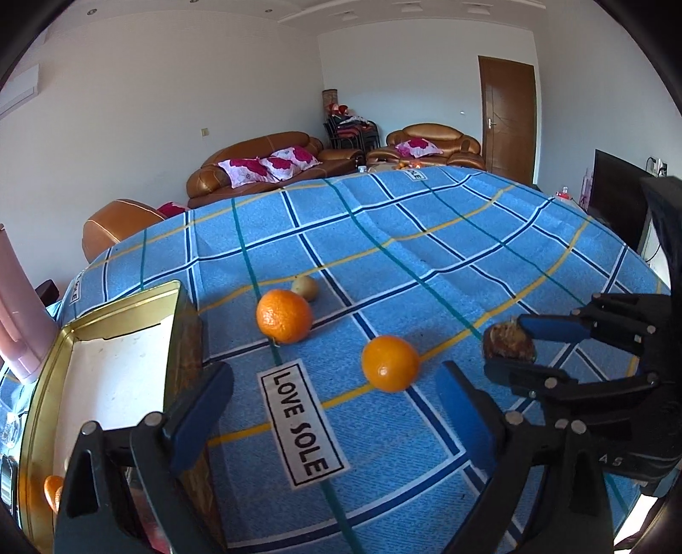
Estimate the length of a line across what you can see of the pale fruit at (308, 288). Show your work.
Actual size ≈ 2.6 cm
Edges: (295, 279), (317, 294)
Size in pixels = sqrt((317 - 295)^2 + (294 - 279)^2) = 27 px
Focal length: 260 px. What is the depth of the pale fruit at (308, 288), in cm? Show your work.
Depth = focal length * actual size / size in pixels = 260 * 2.6 / 27 = 25.0 cm
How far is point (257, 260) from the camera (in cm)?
31.1
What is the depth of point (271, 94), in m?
2.66
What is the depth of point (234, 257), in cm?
31.4
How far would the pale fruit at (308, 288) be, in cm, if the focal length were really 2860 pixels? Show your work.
Depth = focal length * actual size / size in pixels = 2860 * 2.6 / 27 = 275.4 cm
